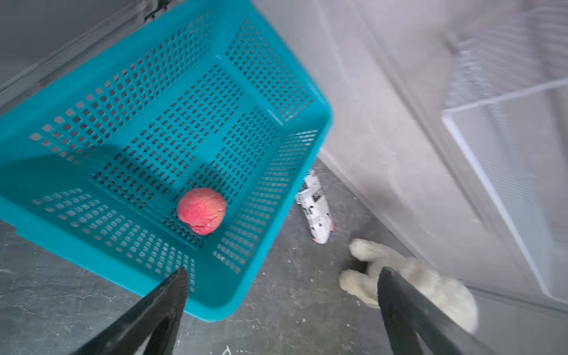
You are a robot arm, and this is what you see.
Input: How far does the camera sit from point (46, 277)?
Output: Approx. 22 centimeters.
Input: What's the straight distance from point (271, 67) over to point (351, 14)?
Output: Approx. 14 centimeters.
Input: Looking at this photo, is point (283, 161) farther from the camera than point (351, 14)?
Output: Yes.
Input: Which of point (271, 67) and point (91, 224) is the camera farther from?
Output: Point (271, 67).
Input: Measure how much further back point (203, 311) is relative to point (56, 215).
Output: Approx. 4 centimeters.
